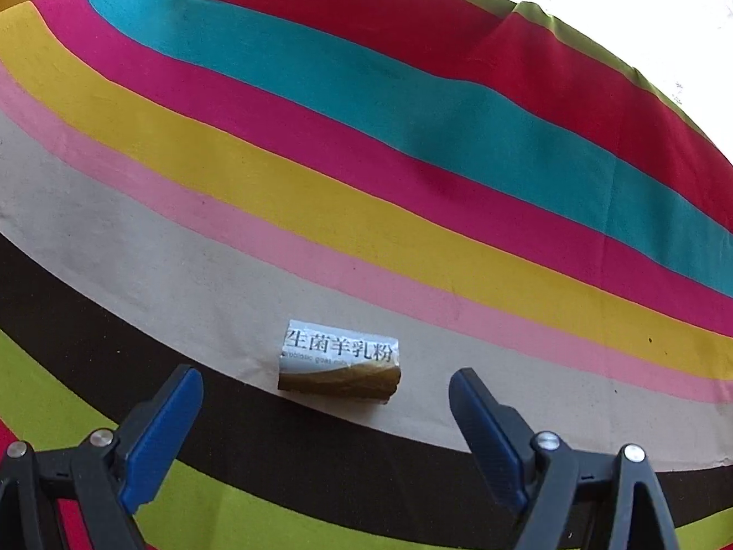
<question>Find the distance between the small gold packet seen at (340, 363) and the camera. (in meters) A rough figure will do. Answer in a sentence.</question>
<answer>The small gold packet seen at (340, 363) lies at roughly 0.12 meters from the camera.</answer>
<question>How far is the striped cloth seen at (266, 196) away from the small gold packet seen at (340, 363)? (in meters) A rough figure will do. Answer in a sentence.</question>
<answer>The Euclidean distance from the striped cloth seen at (266, 196) to the small gold packet seen at (340, 363) measures 0.11 meters.</answer>
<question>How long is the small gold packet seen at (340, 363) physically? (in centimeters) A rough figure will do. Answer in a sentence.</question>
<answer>Measured end to end, the small gold packet seen at (340, 363) is approximately 4 centimeters.</answer>
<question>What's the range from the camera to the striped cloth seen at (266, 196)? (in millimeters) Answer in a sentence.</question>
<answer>From where the picture was taken, the striped cloth seen at (266, 196) is about 190 millimeters away.</answer>
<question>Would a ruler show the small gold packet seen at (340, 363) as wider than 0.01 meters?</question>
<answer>yes</answer>
